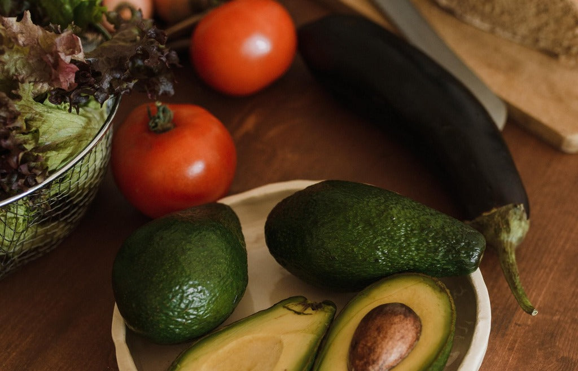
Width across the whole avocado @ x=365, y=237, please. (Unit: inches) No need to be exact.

Approximately 2 in.

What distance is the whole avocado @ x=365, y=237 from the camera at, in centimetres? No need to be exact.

Approximately 45 cm.

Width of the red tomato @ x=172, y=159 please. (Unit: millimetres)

Approximately 73 mm.

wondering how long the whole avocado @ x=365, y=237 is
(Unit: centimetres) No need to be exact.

Approximately 11 cm.

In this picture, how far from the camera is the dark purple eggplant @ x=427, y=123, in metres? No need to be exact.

Approximately 0.57 m.

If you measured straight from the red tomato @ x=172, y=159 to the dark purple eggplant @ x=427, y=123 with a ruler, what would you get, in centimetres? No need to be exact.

Approximately 16 cm.

